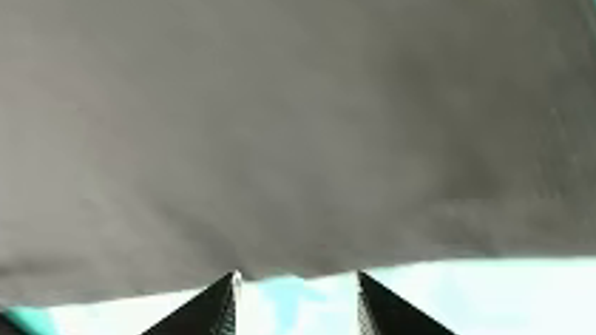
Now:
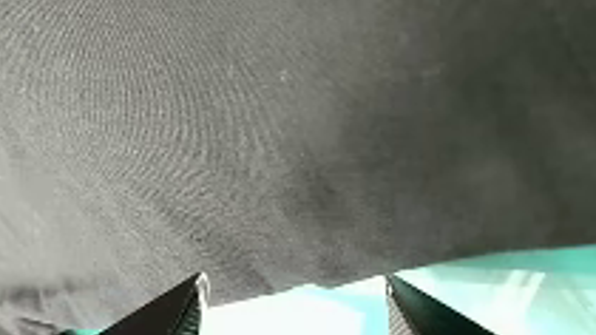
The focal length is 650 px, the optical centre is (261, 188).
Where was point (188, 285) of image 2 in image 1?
on the gripper
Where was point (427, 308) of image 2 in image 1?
on the gripper
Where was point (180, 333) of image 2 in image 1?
on the gripper
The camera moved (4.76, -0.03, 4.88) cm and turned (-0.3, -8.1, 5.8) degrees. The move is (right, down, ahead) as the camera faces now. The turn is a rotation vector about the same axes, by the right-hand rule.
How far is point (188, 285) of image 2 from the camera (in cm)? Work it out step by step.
Same point in image 1: it moves with the camera, so can't triangulate
Estimated depth ≈ 15.7 cm
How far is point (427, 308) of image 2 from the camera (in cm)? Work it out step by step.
Same point in image 1: it moves with the camera, so can't triangulate
Estimated depth ≈ 14.0 cm
